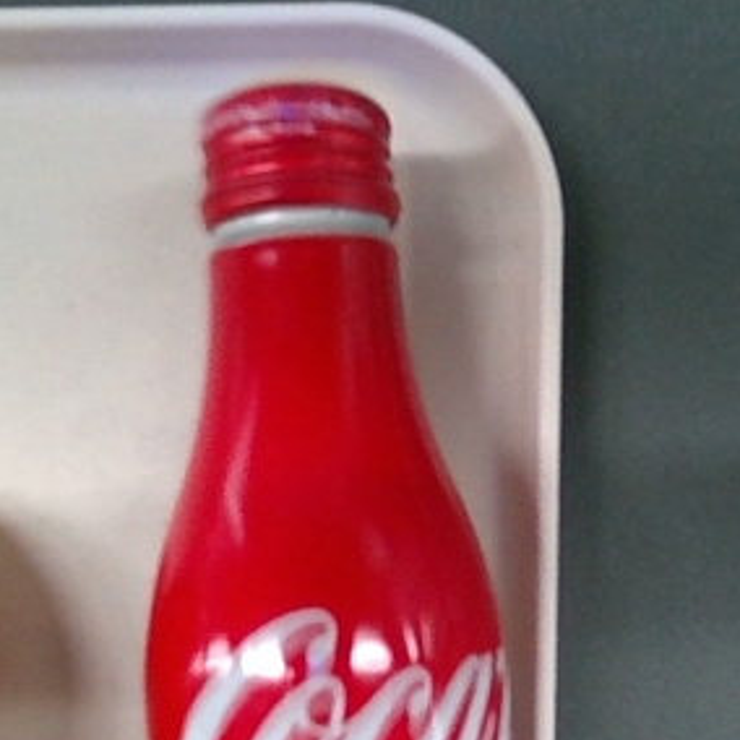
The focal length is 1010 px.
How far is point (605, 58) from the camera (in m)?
0.168
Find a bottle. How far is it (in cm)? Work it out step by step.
Pixel: (329, 723)
Opposite edges: (152, 619), (496, 608)
Span in pixels = √((496 - 152)² + (619 - 608)²) = 344 px
Actual span ≈ 4.4 cm
Distance = focal length × actual span / span in pixels = 1010 × 4.4 / 344 = 12.9 cm
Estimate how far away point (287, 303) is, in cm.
12.5
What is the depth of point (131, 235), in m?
0.172
